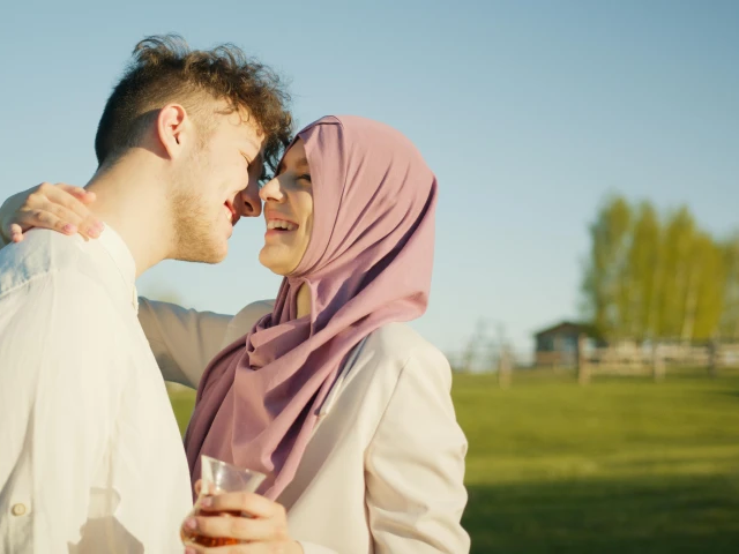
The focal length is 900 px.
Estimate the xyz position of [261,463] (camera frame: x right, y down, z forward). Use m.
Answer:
(-0.32, 0.55, 2.65)

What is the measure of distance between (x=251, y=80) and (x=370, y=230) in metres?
0.70

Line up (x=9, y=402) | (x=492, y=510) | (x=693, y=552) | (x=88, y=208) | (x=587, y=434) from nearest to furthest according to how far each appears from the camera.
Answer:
(x=9, y=402), (x=88, y=208), (x=693, y=552), (x=492, y=510), (x=587, y=434)

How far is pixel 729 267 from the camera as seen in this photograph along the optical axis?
194ft

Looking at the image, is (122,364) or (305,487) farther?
(305,487)

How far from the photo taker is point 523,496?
12111 mm

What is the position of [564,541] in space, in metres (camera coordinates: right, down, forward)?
(2.07, 2.83, 9.65)

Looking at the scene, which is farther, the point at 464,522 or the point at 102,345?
the point at 464,522

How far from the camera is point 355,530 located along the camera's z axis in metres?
2.53

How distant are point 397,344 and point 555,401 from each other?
2243 centimetres

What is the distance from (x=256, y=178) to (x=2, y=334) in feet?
4.52

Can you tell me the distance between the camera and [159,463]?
2159 mm

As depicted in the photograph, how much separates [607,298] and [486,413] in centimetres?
3078

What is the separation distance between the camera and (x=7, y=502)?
1.94 metres

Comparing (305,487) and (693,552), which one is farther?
(693,552)

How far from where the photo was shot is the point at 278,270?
2.94m

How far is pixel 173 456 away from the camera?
7.26 feet

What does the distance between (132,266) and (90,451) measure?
710 mm

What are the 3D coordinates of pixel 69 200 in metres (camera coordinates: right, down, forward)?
(-0.84, -0.21, 2.48)

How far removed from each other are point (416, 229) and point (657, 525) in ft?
27.5

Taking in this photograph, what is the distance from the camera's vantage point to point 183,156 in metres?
2.86

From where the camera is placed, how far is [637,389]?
26.9m

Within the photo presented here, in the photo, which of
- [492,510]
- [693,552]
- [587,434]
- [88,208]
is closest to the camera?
[88,208]
